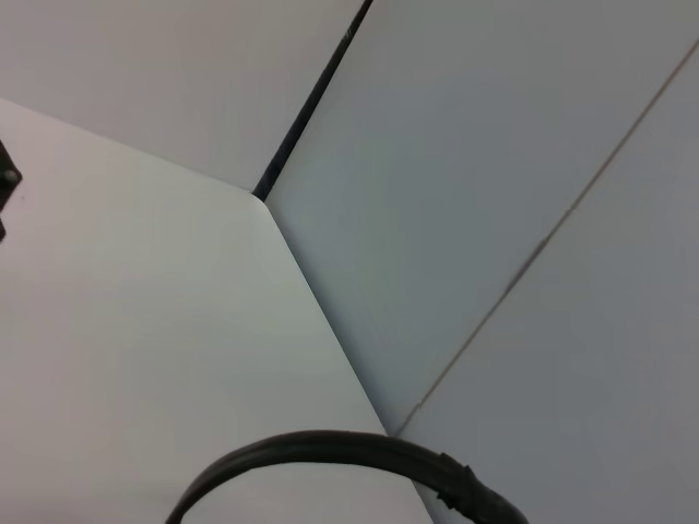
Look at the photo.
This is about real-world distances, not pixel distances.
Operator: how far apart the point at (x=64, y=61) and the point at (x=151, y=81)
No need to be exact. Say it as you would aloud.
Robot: Eight centimetres.
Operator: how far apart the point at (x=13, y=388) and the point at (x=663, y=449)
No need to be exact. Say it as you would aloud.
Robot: Thirty-seven centimetres.
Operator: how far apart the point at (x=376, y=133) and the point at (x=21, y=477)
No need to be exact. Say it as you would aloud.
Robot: Forty-seven centimetres.
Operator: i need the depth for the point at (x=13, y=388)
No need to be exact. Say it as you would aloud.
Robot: Thirty-seven centimetres.
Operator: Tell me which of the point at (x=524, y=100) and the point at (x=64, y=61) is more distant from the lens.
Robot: The point at (x=64, y=61).
